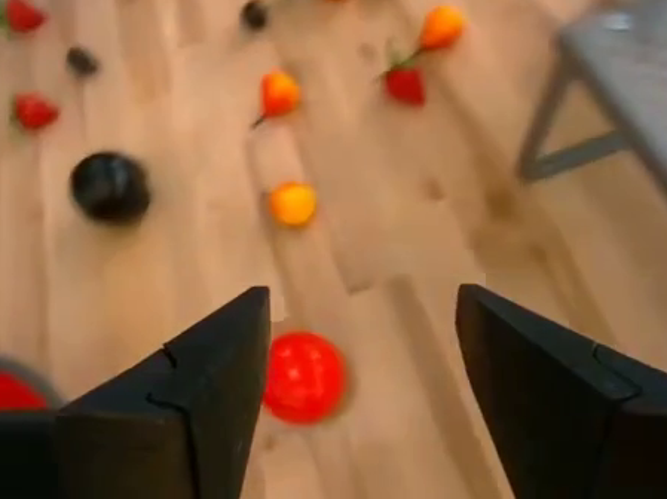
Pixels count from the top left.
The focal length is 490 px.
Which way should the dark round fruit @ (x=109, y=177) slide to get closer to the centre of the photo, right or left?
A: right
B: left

A

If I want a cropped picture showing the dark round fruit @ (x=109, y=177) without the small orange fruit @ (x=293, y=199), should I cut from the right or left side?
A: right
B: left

A

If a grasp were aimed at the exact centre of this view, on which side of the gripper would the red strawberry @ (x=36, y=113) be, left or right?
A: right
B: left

B

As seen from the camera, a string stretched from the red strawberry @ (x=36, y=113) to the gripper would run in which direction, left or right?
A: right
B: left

A

